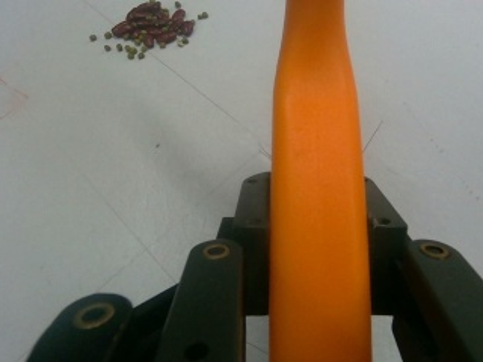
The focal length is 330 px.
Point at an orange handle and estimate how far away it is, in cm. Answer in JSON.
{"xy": [319, 269], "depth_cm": 7.1}
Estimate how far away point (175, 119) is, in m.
0.217
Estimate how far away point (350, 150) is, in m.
0.078
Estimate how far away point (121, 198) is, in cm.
19.1
